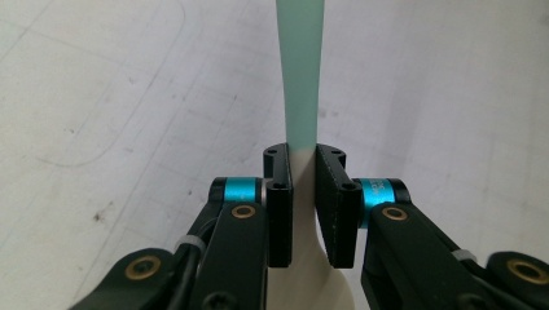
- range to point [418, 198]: 171 millimetres
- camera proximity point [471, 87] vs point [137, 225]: point [137, 225]
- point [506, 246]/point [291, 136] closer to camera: point [291, 136]
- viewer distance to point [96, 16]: 203 millimetres
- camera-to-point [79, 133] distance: 175 millimetres
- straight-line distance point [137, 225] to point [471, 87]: 237 millimetres
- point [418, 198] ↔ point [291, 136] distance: 116 millimetres
